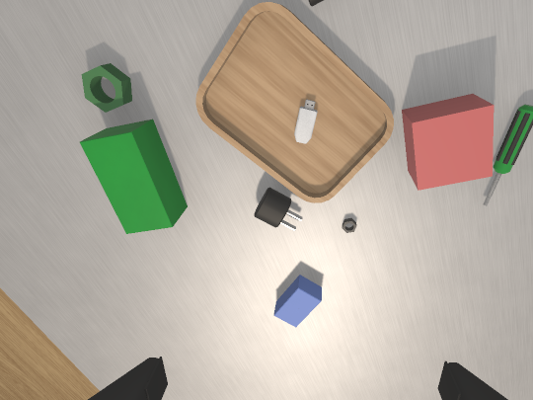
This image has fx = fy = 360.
Relative to the gripper, how far over to the left or right is the tray at <273, 95>, in cm?
Left 2.7 cm
From the end effector's own viewpoint, up or down to point at the block at <136, 176>?
Up
How far do the fingertips need to slide left or right to match up with the screwdriver at <512, 143>, in cm?
Right 17.4 cm
